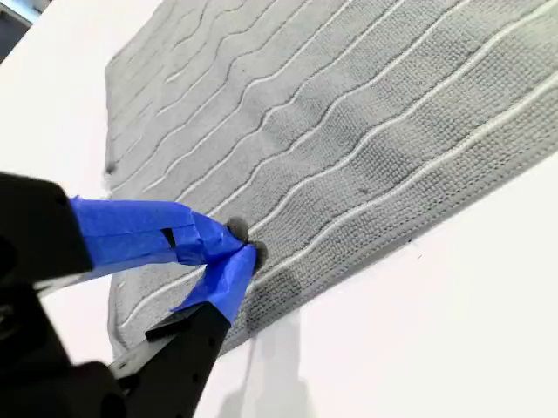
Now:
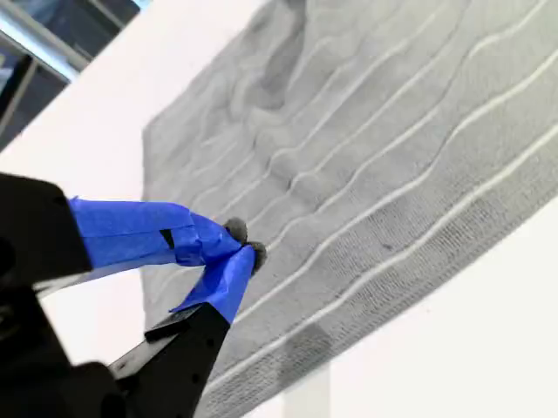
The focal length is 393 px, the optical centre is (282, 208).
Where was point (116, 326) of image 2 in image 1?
[87, 288]
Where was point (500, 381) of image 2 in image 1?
[491, 329]
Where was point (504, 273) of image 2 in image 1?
[496, 209]
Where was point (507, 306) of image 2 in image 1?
[500, 246]
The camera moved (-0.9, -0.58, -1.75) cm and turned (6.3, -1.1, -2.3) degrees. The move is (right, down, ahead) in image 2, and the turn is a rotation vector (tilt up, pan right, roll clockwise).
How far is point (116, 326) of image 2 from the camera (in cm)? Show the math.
Match in image 1: (87, 288)
Lens distortion: small
With the camera's turn undone = (87, 288) rotated by (-6.3, 1.1, 2.3) degrees = (87, 325)
Parallax in x = 87 - 116 = -29 px
Pixels from centre = 87 - 282 = -195 px
Depth = (focal length · move right - pixels from centre · move ahead) / parallax = (393 · (-0.9) - (-195) · (-1.75)) / (-29) = (-353.7 - 341.25) / (-29) = -694.95 / (-29) = 24.0 cm
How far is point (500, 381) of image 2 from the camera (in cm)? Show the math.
Match in image 1: (491, 329)
Lens distortion: small
With the camera's turn undone = (491, 329) rotated by (-6.3, 1.1, 2.3) degrees = (504, 389)
Parallax in y = 389 - 381 = 8 px, too small to triangulate
Depth by eye ≈ 12.0 cm
